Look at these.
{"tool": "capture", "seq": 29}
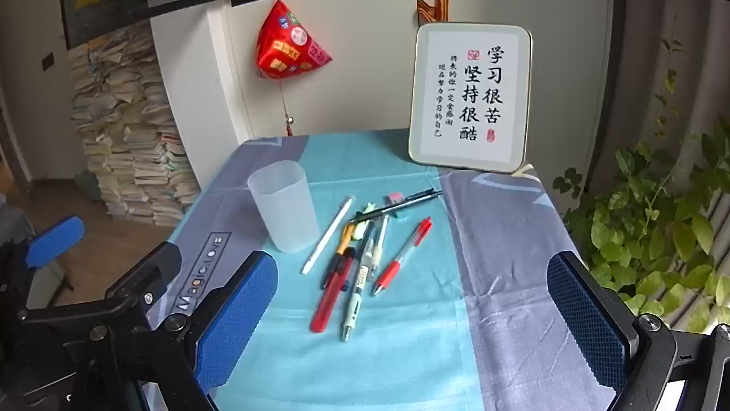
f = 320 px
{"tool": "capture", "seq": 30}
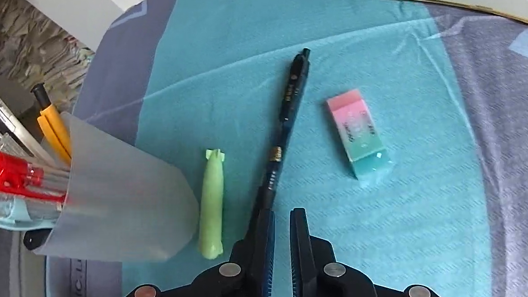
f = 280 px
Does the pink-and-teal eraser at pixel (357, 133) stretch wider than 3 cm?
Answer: No
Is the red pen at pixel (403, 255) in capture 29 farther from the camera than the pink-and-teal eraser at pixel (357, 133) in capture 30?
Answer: Yes
